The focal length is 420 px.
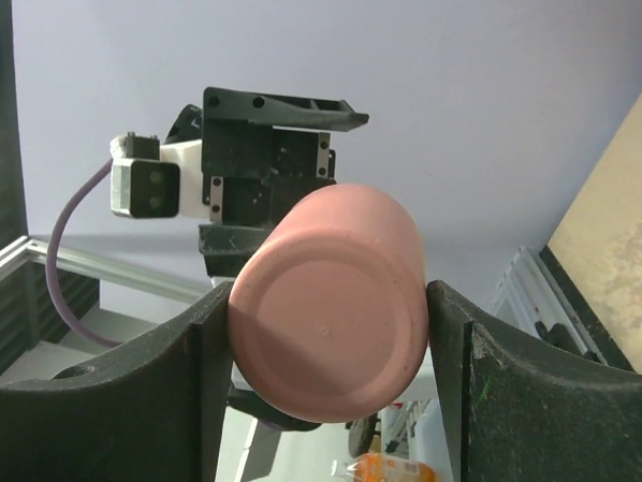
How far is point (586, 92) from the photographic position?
60.6 cm

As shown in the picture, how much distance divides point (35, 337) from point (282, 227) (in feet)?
11.821

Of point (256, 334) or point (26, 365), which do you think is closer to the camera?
point (256, 334)

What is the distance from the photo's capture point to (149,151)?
30.7 cm

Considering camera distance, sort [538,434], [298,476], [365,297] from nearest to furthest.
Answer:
[538,434] < [365,297] < [298,476]

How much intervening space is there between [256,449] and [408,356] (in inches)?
52.30

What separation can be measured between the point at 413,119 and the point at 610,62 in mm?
287

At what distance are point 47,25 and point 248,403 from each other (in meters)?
0.624

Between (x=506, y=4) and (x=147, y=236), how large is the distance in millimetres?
715

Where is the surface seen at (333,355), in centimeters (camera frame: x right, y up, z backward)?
(0.4, -3.4, -12.3)

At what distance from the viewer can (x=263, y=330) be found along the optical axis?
0.124m

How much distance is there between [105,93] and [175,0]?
0.192 meters

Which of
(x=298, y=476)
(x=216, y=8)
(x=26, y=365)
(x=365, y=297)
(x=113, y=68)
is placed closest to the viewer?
(x=365, y=297)

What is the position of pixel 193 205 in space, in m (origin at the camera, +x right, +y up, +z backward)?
(-0.097, 0.027, -0.327)

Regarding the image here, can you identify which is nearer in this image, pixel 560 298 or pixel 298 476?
pixel 560 298

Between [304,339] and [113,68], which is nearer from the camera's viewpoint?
[304,339]

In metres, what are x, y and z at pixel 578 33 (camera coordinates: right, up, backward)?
(0.360, 0.291, -0.572)

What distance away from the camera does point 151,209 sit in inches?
12.02

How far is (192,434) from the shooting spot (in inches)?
3.83

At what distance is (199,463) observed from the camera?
10.1 centimetres

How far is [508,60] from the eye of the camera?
59.9 centimetres

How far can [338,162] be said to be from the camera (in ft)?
2.316

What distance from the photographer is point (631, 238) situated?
0.513 m
